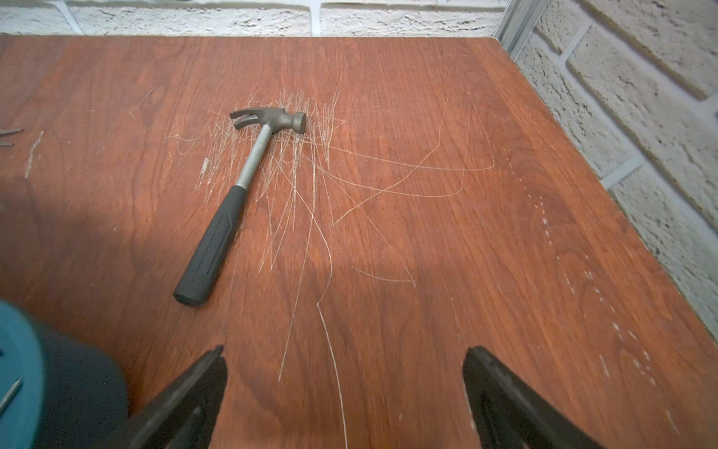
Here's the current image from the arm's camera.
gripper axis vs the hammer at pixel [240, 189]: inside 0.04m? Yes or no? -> no
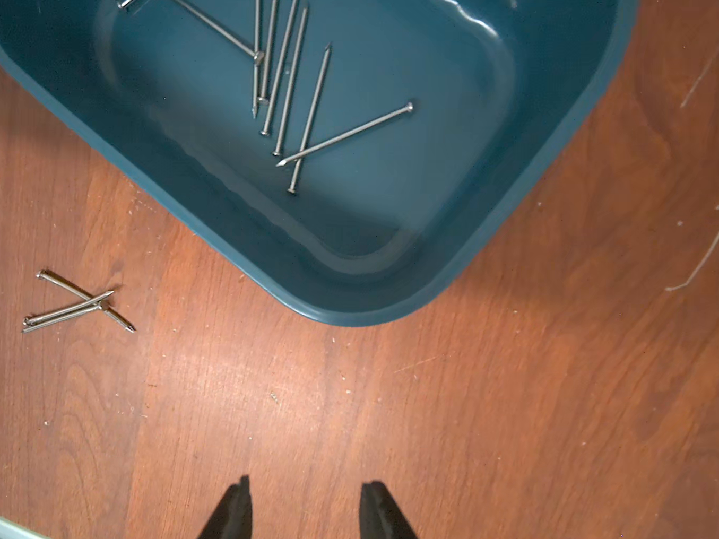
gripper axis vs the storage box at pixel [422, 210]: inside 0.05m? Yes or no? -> no
